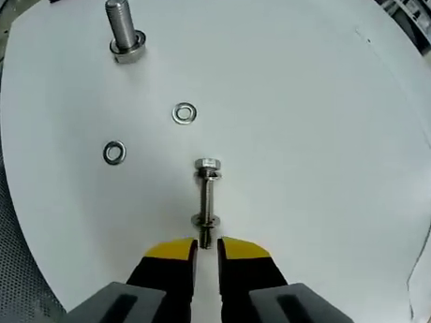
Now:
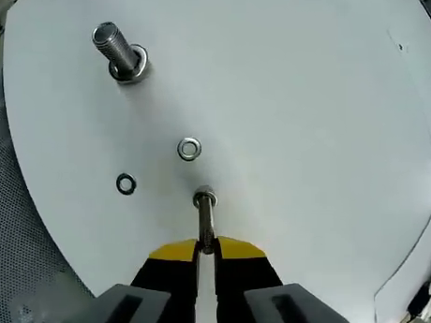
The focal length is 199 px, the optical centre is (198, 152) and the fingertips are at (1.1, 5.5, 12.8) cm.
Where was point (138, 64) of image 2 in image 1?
[137, 41]
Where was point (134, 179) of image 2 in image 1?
[123, 147]
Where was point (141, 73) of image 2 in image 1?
[139, 51]
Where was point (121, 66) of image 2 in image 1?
[121, 40]
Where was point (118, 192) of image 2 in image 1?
[105, 162]
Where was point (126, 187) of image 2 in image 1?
[113, 156]
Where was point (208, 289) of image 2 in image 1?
[208, 289]
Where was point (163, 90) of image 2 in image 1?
[157, 67]
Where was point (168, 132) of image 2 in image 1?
[161, 100]
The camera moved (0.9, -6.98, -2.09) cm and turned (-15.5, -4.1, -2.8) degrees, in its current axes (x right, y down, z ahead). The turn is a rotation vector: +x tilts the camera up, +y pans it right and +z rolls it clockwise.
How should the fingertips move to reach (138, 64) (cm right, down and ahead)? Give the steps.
In image 1: (137, 41)
Lens distortion: too large to triangulate
Depth by eye ≈ 15.1 cm
Right of the camera ≈ -5.1 cm
Down from the camera ≈ -7.5 cm
From the fingertips = (right, down, depth) - fingertips = (-5.1, -7.5, 15.1) - (1.1, 5.5, 12.8) = (-6.2, -13.0, 2.3) cm
Between the fingers? no
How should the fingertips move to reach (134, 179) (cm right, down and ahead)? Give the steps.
In image 1: (123, 147)
Lens distortion: small
Without the rotation = (123, 147) rotated by (15.5, 4.1, 2.8) degrees = (138, 89)
Shift in y = 89 - 179 = -90 px
Pixels from centre = 89 - 152 = -63 px
Depth = (focal length × move down - pixels from centre × move ahead) / shift = (199 × (-6.98) - (-63) × (-2.09)) / (-90) = (-1389.02 - 131.67) / (-90) = -1520.69 / (-90) = 16.9 cm
Right of the camera ≈ -5.6 cm
Down from the camera ≈ 2.4 cm
From the fingertips = (right, down, depth) - fingertips = (-5.6, 2.4, 16.9) - (1.1, 5.5, 12.8) = (-6.7, -3.1, 4.1) cm
Between the fingers? no
